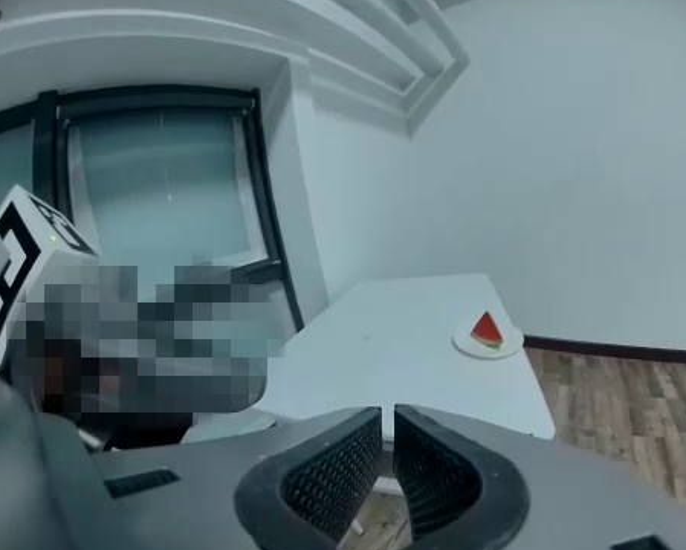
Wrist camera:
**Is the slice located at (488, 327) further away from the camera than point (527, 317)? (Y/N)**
N

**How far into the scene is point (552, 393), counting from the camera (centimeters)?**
Around 88.5 centimeters

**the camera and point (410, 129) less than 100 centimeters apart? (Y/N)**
N

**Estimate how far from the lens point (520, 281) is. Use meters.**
Around 1.285 meters

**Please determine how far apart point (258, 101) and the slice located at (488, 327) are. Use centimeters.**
Around 135.1 centimeters

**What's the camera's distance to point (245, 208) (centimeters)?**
Around 111.1 centimeters

